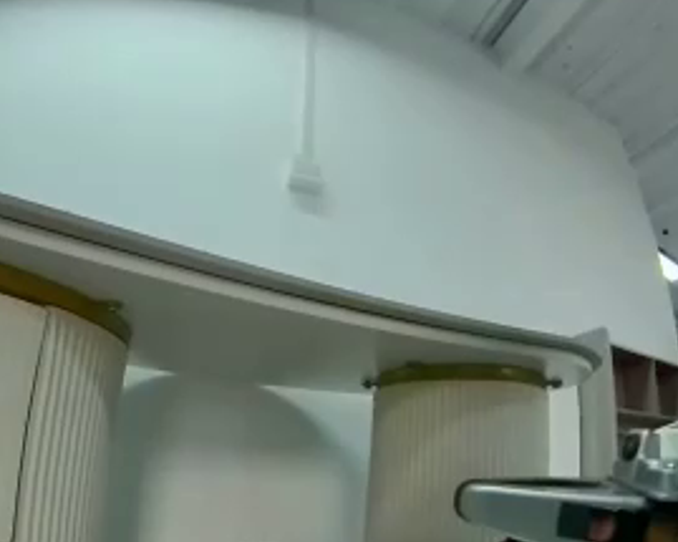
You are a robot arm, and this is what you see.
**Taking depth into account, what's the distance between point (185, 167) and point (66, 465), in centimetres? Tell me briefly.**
Just about 86.2 cm.

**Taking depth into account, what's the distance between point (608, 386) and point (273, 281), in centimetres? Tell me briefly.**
Just about 125.9 cm.

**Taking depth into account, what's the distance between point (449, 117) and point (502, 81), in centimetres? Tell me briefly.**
Just about 60.3 cm.

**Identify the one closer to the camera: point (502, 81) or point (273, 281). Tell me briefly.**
Point (273, 281) is closer.

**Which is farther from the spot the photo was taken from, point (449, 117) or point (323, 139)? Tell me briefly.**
I'd go with point (449, 117).

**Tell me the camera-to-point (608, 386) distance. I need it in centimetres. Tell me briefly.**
It's roughly 111.7 cm from the lens.

